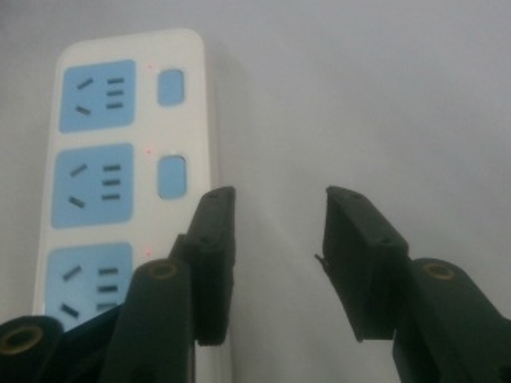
The blue switch at 171,176 — how wide is it in reality?
Around 0.011 m, I'd say.
How far is the blue switch at 171,176 from where the picture was taken?
Depth: 0.141 m.
Can u tell how long the blue switch at 171,176 is
0.017 m, roughly.
